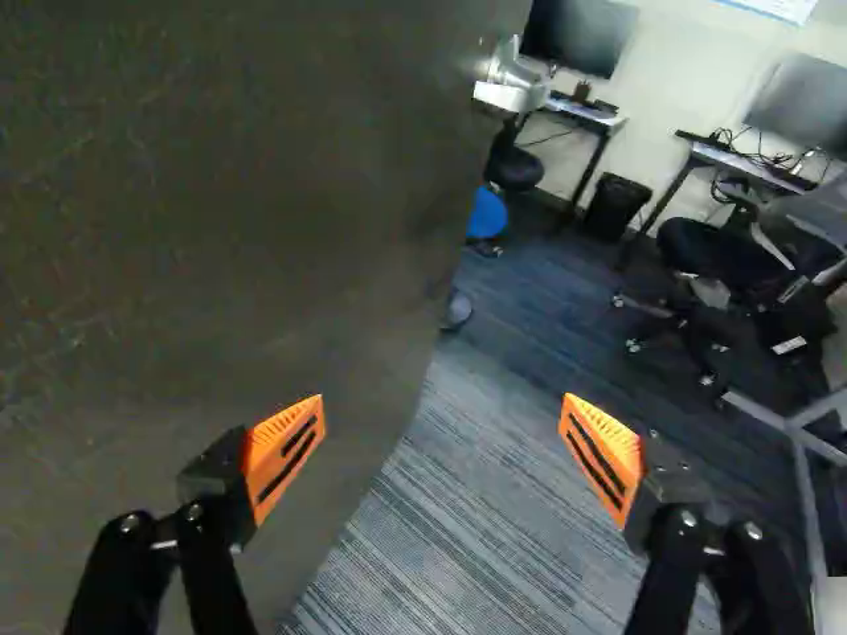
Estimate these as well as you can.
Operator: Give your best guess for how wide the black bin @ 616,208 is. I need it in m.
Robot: 0.313
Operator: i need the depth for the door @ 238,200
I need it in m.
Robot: 0.164
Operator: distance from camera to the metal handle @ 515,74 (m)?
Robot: 0.349
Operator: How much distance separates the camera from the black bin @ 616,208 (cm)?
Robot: 230.8
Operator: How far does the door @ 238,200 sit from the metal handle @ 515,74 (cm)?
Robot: 34.4
